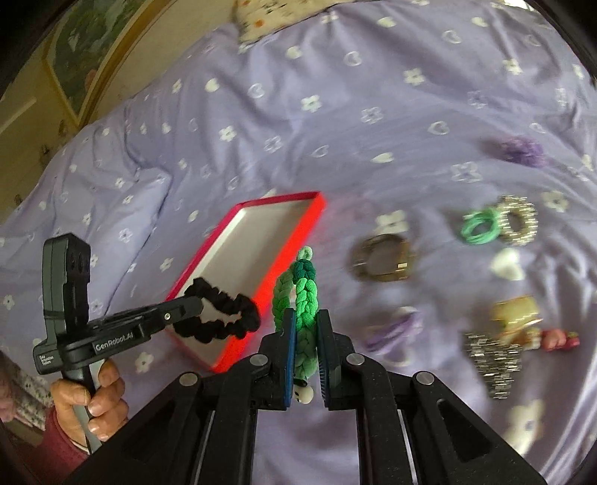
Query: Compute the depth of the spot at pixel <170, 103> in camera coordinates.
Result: 0.505 m
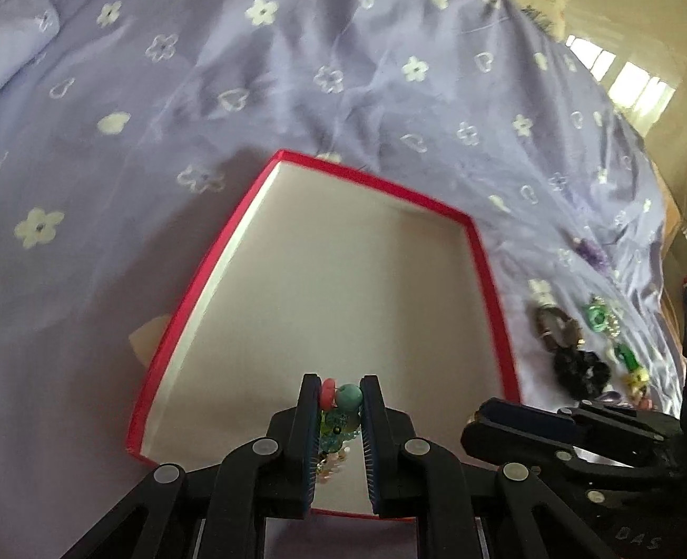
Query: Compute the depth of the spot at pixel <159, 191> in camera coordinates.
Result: 0.226 m
